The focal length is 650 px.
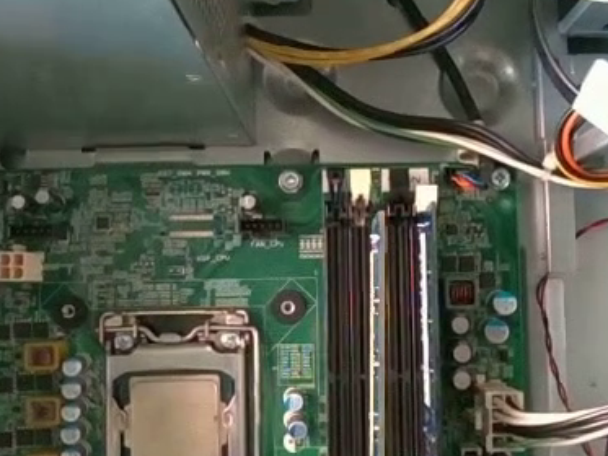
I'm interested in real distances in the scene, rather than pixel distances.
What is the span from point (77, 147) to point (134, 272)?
0.168 ft

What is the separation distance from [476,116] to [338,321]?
0.09m

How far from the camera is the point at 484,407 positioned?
0.20m

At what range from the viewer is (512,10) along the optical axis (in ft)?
0.79

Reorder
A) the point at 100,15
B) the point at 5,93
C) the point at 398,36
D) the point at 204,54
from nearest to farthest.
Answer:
the point at 100,15, the point at 204,54, the point at 5,93, the point at 398,36

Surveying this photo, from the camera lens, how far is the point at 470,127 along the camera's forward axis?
22.0 cm

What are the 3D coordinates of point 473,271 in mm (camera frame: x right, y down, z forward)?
(58, 15, 219)

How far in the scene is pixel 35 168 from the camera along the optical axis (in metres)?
0.24

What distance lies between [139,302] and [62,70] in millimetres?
92

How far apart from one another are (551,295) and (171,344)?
0.14 meters

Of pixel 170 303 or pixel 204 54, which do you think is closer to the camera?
pixel 204 54

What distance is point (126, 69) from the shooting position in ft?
0.51

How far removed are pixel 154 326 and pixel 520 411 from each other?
122 mm

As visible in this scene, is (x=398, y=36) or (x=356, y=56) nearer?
(x=356, y=56)

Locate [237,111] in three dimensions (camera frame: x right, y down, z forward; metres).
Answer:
(-0.020, -0.035, 0.195)

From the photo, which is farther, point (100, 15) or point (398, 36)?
point (398, 36)

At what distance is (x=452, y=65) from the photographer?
23.4 centimetres

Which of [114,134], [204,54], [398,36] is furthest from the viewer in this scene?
[398,36]

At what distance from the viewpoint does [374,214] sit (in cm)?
20.5

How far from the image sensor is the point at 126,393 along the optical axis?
21.7 cm

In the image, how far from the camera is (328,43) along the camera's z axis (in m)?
0.24

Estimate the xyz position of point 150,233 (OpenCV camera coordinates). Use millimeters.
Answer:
(-53, 2, 227)

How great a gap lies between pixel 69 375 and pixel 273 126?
0.11 meters
